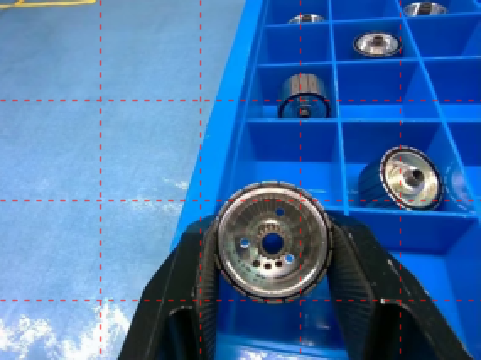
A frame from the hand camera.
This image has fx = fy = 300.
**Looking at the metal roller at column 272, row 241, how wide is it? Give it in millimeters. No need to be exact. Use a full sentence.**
The real width of the metal roller at column 272, row 241 is roughly 36 millimeters.

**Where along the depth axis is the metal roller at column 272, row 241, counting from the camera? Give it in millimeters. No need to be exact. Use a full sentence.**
In camera coordinates, the metal roller at column 272, row 241 has a depth of 98 millimeters.

